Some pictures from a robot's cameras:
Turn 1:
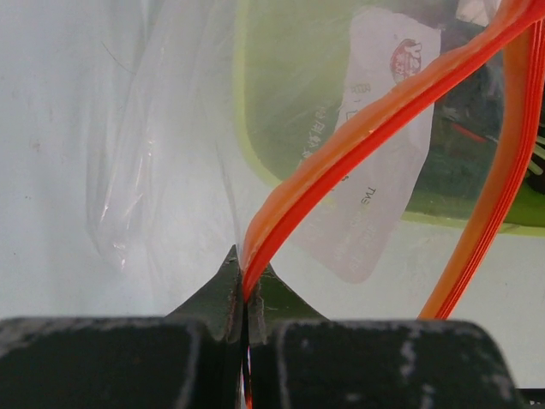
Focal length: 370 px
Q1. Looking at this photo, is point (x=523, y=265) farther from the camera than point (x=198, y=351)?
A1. Yes

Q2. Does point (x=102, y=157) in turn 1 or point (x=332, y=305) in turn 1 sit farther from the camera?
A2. Point (x=332, y=305) in turn 1

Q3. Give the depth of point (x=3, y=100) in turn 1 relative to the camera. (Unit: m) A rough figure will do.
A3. Approx. 0.30 m

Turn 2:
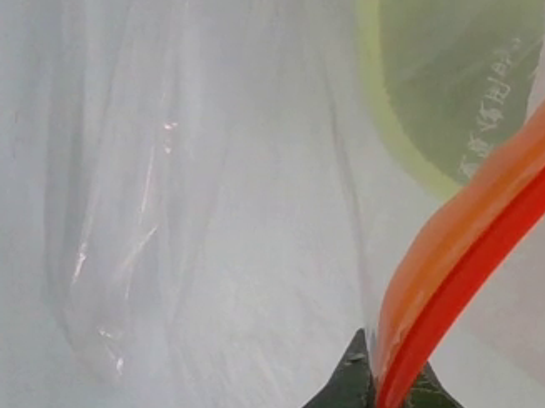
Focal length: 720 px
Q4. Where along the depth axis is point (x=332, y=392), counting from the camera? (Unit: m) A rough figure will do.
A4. Approx. 0.11 m

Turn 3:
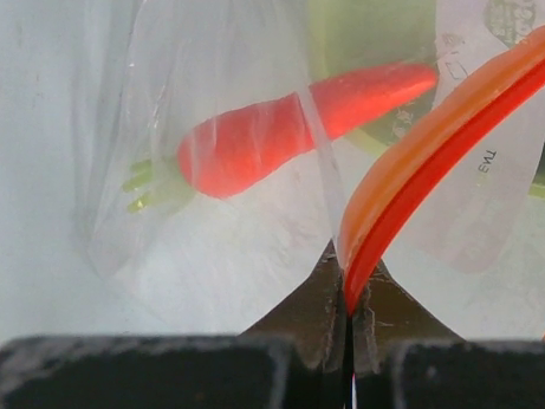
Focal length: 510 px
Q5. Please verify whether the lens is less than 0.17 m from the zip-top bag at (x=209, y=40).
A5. No

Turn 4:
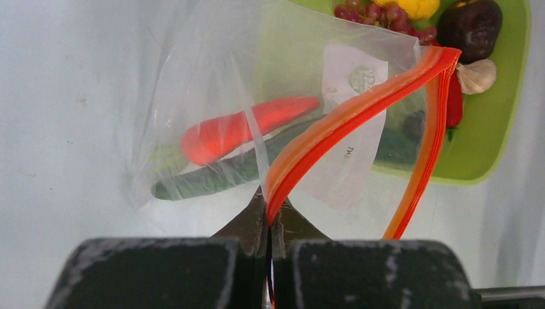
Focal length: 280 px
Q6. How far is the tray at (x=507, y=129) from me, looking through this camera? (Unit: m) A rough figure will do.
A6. Approx. 0.37 m

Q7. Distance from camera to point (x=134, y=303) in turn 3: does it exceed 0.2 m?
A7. Yes

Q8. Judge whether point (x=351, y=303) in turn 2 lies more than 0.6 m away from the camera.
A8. No

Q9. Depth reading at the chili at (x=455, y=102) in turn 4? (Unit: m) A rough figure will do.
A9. Approx. 0.40 m

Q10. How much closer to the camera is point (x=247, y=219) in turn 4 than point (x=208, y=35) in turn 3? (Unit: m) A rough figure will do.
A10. 0.23 m

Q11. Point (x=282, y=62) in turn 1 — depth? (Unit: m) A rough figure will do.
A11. Approx. 0.33 m

